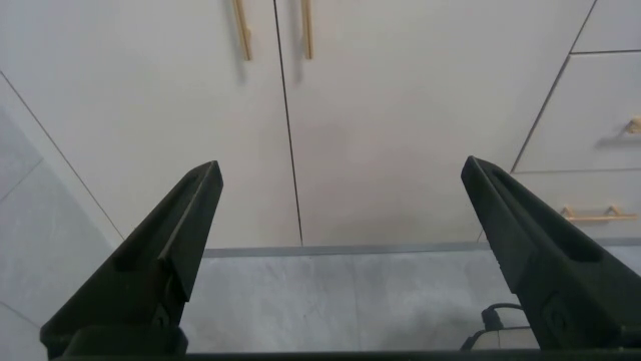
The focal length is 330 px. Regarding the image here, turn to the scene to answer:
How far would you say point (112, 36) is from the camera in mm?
408

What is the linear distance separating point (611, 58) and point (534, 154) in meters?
0.171

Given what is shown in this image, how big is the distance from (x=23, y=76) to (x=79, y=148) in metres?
0.124

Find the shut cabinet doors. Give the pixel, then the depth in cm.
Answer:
(401, 120), 50.5 cm

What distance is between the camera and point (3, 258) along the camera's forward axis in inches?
19.03

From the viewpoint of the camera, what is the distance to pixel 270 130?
1.679 feet

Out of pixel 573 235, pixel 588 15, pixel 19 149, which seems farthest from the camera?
pixel 19 149

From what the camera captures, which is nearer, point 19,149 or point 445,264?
point 19,149

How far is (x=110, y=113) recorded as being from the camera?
48.3cm

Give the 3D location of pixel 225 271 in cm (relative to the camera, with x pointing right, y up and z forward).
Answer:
(-22.4, -21.1, 78.5)

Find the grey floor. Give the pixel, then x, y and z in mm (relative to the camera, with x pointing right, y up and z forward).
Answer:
[332,301], at (32, -264, 730)

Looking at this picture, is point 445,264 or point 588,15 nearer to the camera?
point 588,15

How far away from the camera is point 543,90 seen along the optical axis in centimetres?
47.5

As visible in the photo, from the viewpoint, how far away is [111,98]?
46.7cm

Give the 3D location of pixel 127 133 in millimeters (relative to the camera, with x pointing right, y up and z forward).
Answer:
(-302, 80, 508)

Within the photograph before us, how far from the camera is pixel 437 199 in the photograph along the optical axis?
2.048ft

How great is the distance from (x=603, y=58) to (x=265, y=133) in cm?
49.9

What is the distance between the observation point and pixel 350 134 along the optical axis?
52.0 cm
